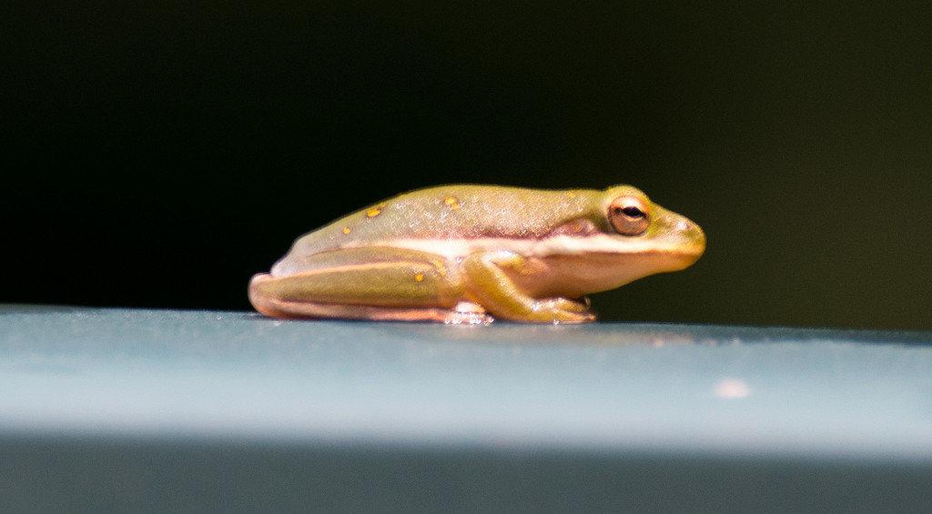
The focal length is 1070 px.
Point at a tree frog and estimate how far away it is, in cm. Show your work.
Position in the image: (476, 255)
Edge pixels: (248, 285), (704, 236)
Size in pixels = √((704 − 248)² + (285 − 236)²) = 459 px
Real size ≈ 4.5 cm
Depth = focal length × real size ÷ size in pixels = 1070 × 4.5 ÷ 459 = 10.5 cm
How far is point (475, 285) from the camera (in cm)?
10.2
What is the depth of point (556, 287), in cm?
10.7
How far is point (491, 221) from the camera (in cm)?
10.6
